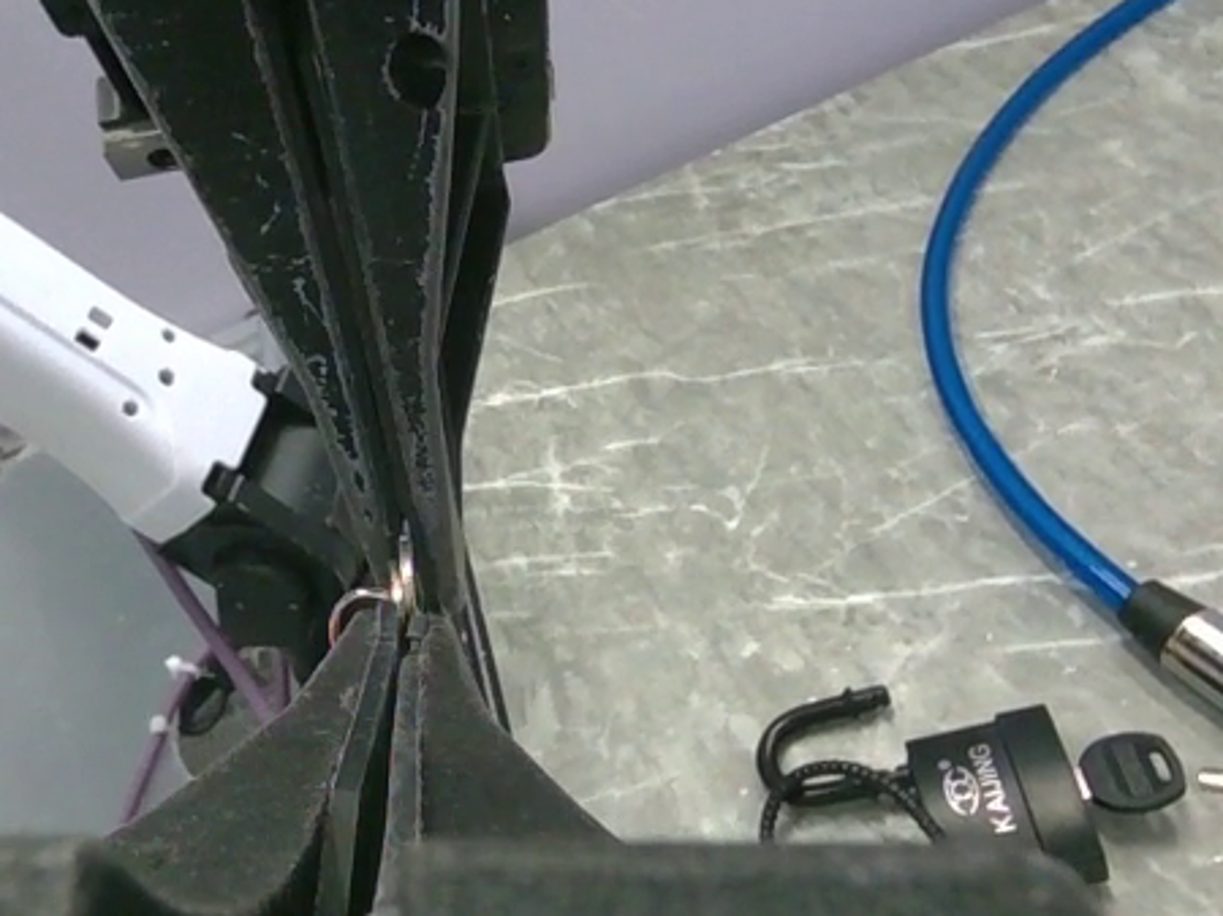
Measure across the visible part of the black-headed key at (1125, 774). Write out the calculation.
True size ≈ 2.9 cm
Edge pixels: (1085, 785), (1180, 761)
Size in the image = sqrt((1180 - 1085)^2 + (785 - 761)^2) = 98 px
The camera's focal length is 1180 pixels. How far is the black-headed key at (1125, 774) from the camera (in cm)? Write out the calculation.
Depth = focal length * true size / size in the image = 1180 * 2.9 / 98 = 34.9 cm
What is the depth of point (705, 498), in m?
0.529
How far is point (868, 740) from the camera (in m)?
0.431
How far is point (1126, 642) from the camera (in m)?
0.415
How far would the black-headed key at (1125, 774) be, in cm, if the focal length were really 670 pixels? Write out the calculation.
Depth = focal length * true size / size in the image = 670 * 2.9 / 98 = 19.8 cm
